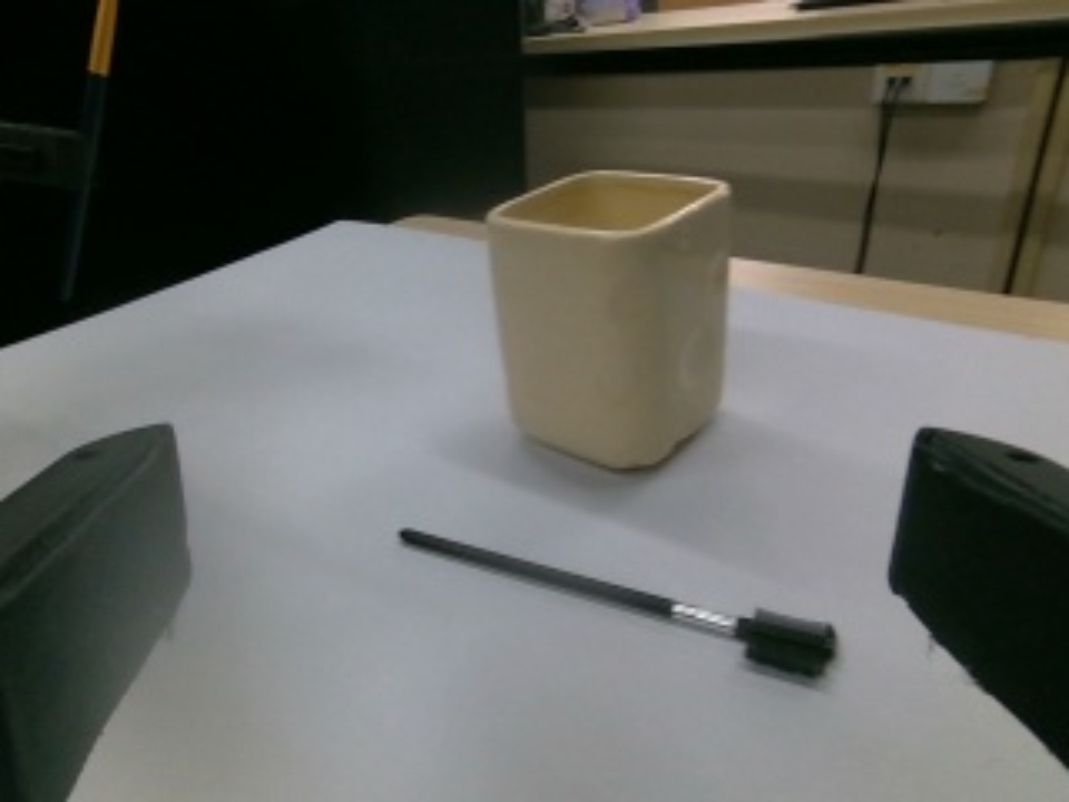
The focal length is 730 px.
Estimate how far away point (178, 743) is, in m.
0.228
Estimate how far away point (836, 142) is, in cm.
136.0
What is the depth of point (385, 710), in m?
0.230
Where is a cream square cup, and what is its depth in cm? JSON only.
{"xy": [609, 242], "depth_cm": 26.2}
